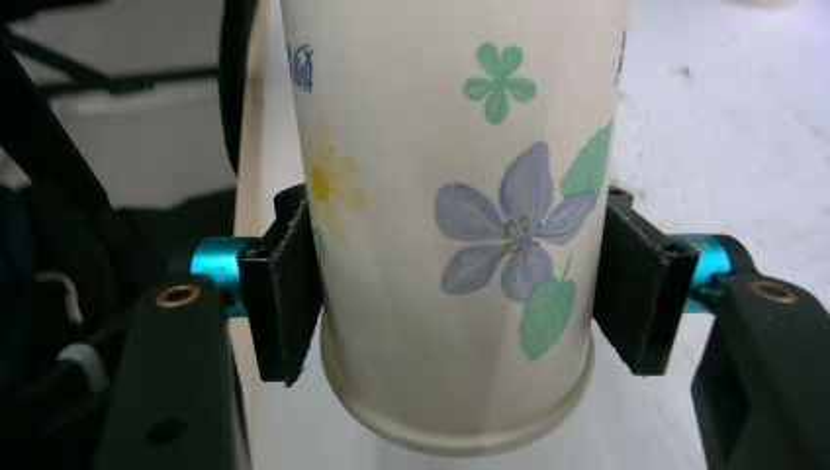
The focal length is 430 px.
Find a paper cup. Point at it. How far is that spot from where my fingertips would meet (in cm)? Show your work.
Where the fingertips would meet: pixel (448, 259), depth ≈ 11.2 cm
Paper cup: pixel (457, 93), depth ≈ 6.0 cm
Ahead = object depth - fingertip depth = 6.0 - 11.2 = -5.2 cm
Right of the fingertips ≈ -0.3 cm
Down from the fingertips ≈ -2.7 cm
Distance = sqrt(ahead^2 + right^2 + down^2) = sqrt((-5.2)^2 + (-0.3)^2 + (-2.7)^2) = 5.9 cm
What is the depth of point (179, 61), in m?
1.413
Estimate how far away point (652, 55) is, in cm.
27.0
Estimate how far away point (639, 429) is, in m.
0.143
